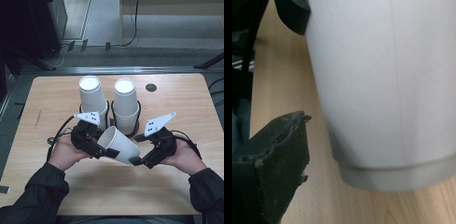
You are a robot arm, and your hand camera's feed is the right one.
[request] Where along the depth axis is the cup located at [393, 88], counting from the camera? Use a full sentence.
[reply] Along the camera's viewing axis, the cup located at [393, 88] is 0.095 m out.
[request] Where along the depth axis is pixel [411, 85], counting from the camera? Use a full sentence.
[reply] Along the camera's viewing axis, pixel [411, 85] is 0.093 m out.
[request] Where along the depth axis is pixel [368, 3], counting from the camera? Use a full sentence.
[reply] Along the camera's viewing axis, pixel [368, 3] is 0.088 m out.
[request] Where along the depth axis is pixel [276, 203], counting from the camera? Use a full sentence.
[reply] Along the camera's viewing axis, pixel [276, 203] is 0.075 m out.
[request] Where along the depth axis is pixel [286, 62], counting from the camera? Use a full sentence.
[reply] Along the camera's viewing axis, pixel [286, 62] is 0.329 m out.
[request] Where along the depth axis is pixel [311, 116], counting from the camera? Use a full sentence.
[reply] Along the camera's viewing axis, pixel [311, 116] is 0.244 m out.
